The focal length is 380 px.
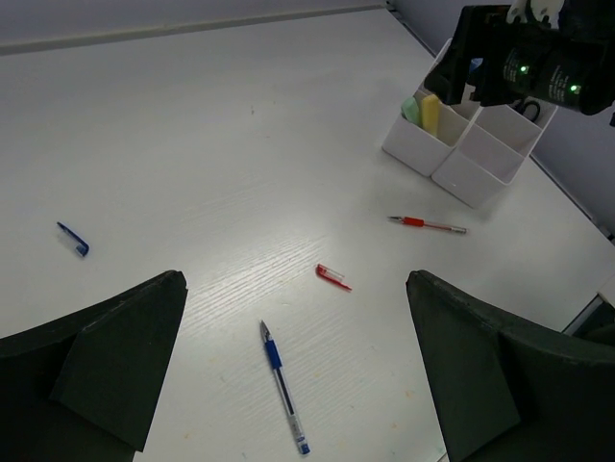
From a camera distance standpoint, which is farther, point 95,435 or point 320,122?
point 320,122

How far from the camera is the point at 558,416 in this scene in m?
0.061

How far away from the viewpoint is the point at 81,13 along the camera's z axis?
0.534m

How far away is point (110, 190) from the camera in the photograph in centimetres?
43.6

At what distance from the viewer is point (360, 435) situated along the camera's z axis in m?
0.383

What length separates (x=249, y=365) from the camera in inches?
15.20

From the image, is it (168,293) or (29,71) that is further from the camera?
(29,71)

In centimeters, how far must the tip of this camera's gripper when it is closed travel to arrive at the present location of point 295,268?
30.6

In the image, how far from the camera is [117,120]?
486 millimetres

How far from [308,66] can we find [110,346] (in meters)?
0.641

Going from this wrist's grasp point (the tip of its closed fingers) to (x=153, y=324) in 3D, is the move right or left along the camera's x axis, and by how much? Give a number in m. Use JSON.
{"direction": "left", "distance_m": 0.045}

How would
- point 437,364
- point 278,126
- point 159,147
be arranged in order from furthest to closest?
point 278,126, point 159,147, point 437,364

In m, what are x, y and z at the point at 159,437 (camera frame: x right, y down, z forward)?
(-0.135, 0.180, 0.335)

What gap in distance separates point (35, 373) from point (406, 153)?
22.29 inches

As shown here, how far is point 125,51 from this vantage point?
547 mm

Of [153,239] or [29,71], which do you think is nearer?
[153,239]

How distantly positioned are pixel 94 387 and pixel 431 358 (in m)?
0.099

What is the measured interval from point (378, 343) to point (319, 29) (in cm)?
59.3

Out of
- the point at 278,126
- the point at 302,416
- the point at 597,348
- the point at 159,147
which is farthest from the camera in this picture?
the point at 278,126

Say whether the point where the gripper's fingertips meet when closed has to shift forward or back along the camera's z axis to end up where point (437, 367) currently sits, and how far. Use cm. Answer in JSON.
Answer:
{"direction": "back", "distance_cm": 3.1}

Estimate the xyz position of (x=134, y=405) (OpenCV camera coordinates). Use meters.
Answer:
(-0.052, 0.050, 0.109)

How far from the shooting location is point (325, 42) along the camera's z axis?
69.8cm

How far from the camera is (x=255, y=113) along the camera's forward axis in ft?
1.838

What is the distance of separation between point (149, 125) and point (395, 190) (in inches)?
14.03

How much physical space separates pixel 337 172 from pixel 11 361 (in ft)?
1.656

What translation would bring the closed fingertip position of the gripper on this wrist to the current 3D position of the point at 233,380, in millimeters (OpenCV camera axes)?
(-71, 128, 225)

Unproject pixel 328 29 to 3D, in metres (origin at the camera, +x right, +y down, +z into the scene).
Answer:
(0.035, -0.401, 0.724)
